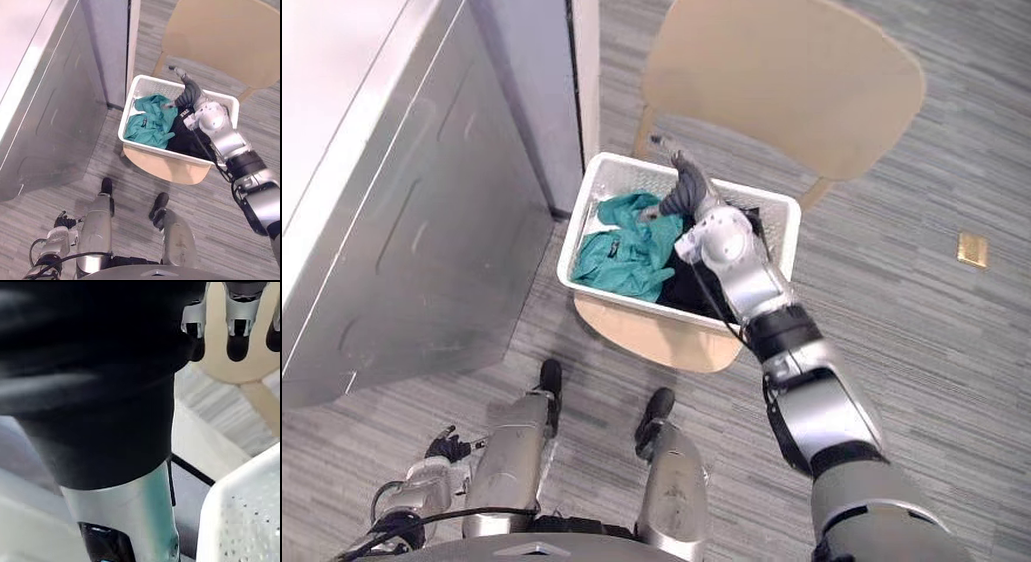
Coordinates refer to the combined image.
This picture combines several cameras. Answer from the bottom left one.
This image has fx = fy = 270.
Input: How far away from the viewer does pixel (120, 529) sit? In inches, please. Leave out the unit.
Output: 2.8
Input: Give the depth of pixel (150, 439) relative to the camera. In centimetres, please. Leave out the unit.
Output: 6.1
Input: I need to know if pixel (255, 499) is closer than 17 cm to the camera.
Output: No.
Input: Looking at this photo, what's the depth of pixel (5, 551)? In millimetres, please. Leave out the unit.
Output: 309
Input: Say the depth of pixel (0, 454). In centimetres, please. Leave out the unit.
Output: 40.2
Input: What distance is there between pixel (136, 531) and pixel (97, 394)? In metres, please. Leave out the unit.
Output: 0.038
